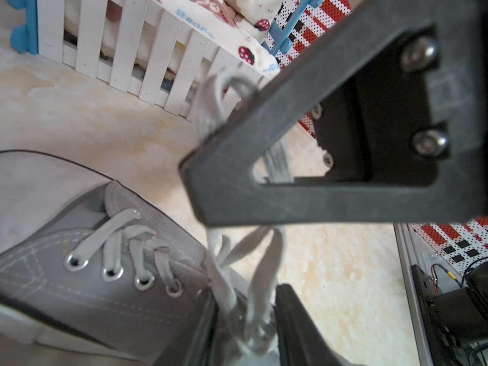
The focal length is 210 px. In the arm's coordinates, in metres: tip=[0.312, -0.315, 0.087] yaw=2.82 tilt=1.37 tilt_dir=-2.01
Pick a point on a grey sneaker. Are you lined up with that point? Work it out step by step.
Grey sneaker: pixel (76, 268)
Where the gripper would land if lowered vertically: (245, 297)
Offset right in the image ≈ -0.072 m
Offset up in the image ≈ 0.009 m
Image right, in the arm's axes = (cos(yaw), sin(yaw)) = (cos(2.82), sin(2.82)) = (-0.949, 0.316)
Image up, in the arm's axes = (-sin(yaw), cos(yaw)) = (-0.316, -0.949)
Move = offset right · image right + offset up · image up = -0.072 · (-0.949, 0.316) + 0.009 · (-0.316, -0.949) = (0.065, -0.031) m
Target = tip + move = (0.312, -0.315) + (0.065, -0.031) = (0.377, -0.346) m
Length of the move = √(0.065² + (-0.031)²) = 0.072 m
Lined up (within 0.02 m)? 0.072 ≥ 0.02, so no
